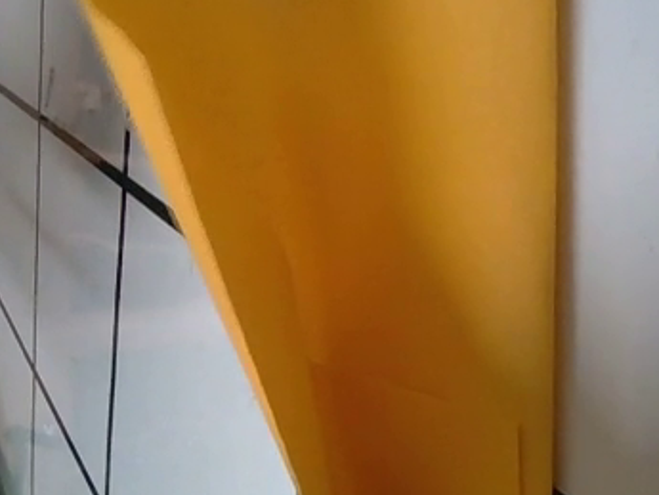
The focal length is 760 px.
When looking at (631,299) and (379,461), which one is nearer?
(631,299)

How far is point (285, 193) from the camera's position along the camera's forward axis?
0.094m

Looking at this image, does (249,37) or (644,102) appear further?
(249,37)

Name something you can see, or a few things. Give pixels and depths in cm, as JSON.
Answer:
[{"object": "paper", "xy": [386, 115], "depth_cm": 8.8}]

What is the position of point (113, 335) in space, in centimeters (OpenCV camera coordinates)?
(-5.9, 2.4, 20.7)

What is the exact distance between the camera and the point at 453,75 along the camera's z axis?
0.082 metres

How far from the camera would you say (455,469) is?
0.085m

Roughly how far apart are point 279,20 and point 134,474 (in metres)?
0.141

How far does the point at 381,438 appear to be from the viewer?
92 millimetres

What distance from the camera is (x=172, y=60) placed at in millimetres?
87

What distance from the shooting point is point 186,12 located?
90 mm

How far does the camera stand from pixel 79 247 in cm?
23.3

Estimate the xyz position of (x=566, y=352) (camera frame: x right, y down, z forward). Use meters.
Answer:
(0.024, 0.011, 0.076)

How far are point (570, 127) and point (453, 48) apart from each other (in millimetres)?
15

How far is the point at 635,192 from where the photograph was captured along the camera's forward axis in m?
0.069

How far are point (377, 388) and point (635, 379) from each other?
3.3 centimetres

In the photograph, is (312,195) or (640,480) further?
(312,195)

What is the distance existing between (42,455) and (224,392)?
0.183 metres
